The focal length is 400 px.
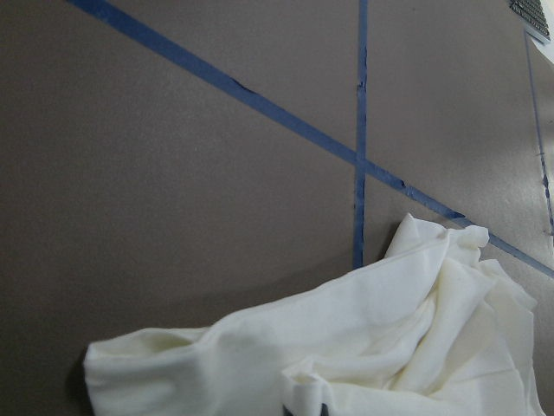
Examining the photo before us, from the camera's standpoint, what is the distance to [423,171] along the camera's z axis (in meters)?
0.319

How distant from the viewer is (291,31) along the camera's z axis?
0.792 feet

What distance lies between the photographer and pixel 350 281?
0.211 metres

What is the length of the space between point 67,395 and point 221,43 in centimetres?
16.5

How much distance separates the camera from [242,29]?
21.4 centimetres

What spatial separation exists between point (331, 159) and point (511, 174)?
0.317 meters

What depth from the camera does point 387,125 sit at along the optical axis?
0.295 meters

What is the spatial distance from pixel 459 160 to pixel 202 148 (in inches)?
10.86

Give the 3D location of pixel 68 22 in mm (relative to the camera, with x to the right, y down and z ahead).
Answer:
(-80, -72, 153)

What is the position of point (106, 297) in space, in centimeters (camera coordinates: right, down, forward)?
(-6.1, 3.1, 14.2)

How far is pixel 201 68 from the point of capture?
190mm

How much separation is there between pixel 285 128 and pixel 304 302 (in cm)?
9.3

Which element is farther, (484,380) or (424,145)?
(424,145)

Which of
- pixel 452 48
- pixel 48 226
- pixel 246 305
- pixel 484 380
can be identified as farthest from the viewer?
pixel 452 48

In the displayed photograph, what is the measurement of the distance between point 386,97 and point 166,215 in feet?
0.684

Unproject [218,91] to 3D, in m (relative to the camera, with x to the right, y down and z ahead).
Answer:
(-0.028, -0.057, 0.194)

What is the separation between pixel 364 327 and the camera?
0.690 ft

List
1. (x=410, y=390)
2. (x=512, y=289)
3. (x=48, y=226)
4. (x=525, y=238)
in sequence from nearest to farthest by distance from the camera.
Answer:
(x=48, y=226) → (x=410, y=390) → (x=512, y=289) → (x=525, y=238)

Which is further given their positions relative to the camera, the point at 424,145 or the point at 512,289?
the point at 424,145

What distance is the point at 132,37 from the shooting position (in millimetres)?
169

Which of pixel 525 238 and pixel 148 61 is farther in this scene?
pixel 525 238

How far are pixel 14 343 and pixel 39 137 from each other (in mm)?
68

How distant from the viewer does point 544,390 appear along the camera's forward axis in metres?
0.397
